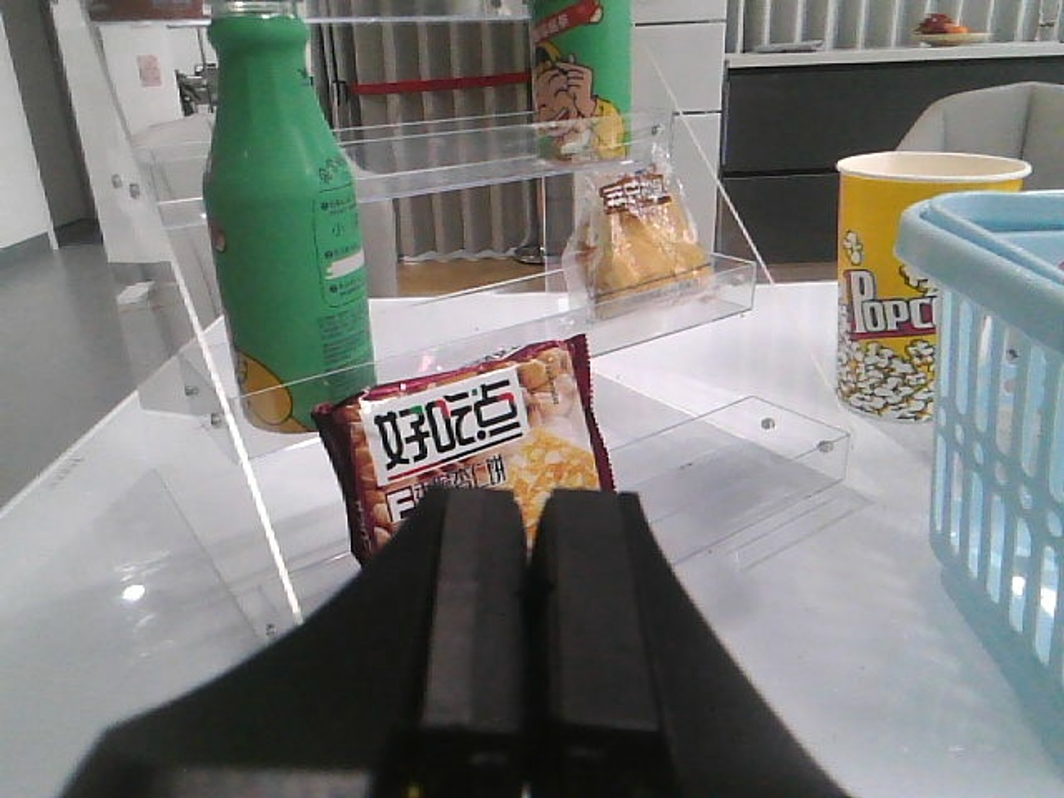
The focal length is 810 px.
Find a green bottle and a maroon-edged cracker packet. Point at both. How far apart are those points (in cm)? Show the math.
Green bottle: pixel (283, 231), depth: about 34.9 cm
Maroon-edged cracker packet: pixel (476, 441), depth: about 37.3 cm
Difference across the image: about 12.2 cm
Depth difference = 37.3 - 34.9 = 2.4 cm
Straight-line distance = sqrt(difference across the image^2 + depth difference^2) = sqrt(12.2^2 + 2.4^2) = 12.4 cm
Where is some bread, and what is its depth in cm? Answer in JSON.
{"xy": [642, 241], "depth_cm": 49.4}
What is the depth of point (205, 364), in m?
0.357
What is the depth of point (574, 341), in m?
0.421
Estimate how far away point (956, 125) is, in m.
1.590
